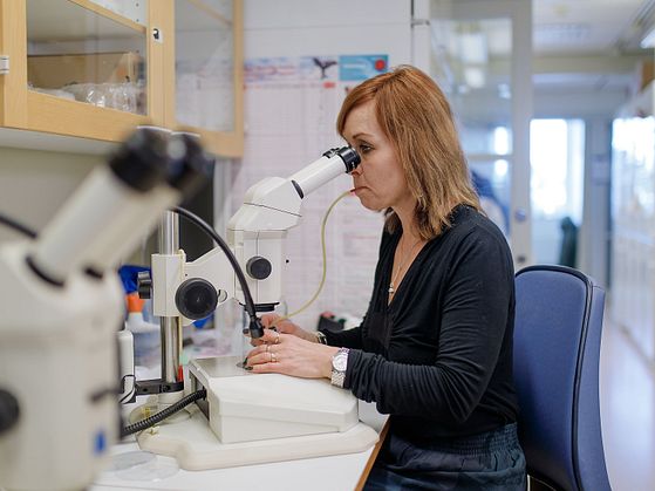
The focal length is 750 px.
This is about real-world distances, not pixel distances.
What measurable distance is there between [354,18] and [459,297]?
52.2 inches

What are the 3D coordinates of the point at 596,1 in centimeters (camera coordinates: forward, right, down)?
(550, 196, -178)

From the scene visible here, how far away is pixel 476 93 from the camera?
3925mm

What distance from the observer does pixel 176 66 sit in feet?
6.30

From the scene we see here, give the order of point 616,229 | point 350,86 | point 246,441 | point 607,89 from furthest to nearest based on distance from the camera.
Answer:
1. point 607,89
2. point 616,229
3. point 350,86
4. point 246,441

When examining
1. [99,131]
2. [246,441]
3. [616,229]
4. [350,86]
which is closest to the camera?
[246,441]

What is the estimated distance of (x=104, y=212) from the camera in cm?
55

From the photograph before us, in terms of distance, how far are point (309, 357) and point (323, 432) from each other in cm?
15

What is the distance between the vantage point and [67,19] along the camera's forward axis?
1.52 metres

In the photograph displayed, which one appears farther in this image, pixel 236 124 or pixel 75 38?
pixel 236 124

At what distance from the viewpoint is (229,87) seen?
2.44m

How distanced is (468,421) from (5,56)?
1034mm

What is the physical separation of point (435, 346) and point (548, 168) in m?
8.65

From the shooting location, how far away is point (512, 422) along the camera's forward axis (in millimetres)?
1522

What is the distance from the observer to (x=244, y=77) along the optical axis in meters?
2.49

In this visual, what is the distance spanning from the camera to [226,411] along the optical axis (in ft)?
4.06

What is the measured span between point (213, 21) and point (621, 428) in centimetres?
291

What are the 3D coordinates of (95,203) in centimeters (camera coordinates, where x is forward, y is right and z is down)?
(55, -17, -3)

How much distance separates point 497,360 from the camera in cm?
143

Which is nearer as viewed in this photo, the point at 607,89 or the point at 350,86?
the point at 350,86

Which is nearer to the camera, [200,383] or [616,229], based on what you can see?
[200,383]

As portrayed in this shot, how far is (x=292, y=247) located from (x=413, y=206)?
94 centimetres

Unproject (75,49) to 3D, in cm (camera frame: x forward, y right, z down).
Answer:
(156, -52, -40)
